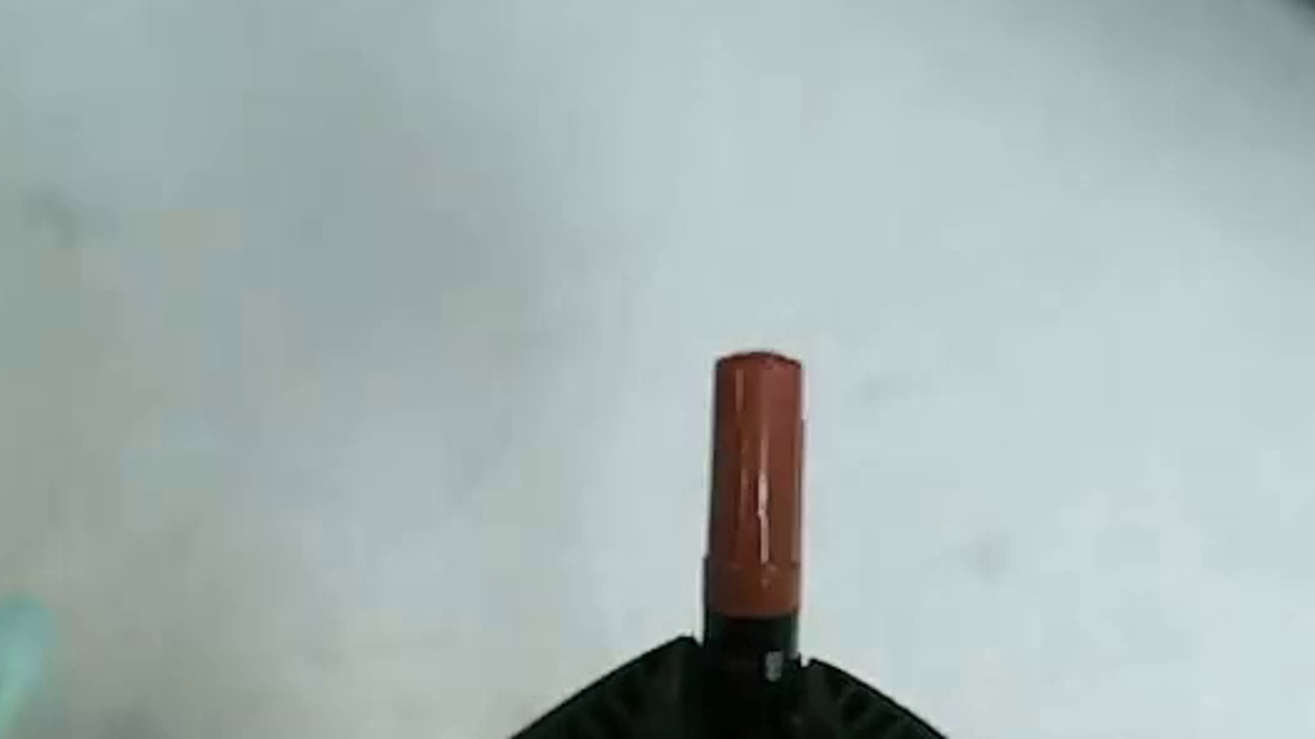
The brown cap has a width of 1.0 centimeters.
Judging from the image, the brown cap is about 3.0 centimeters long.
